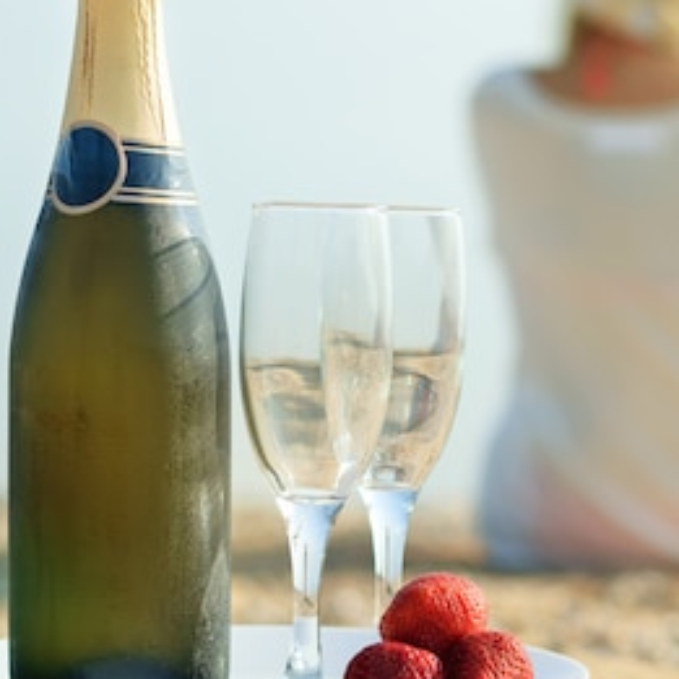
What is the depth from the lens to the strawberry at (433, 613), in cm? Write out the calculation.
Edges: (379, 619), (489, 619)
Real span parallel to the image plane: about 12.6 cm
Apparent span = 489 - 379 = 110 px
Focal length: about 1950 px
Distance = focal length * real span / apparent span = 1950 * 12.6 / 110 = 223.4 cm
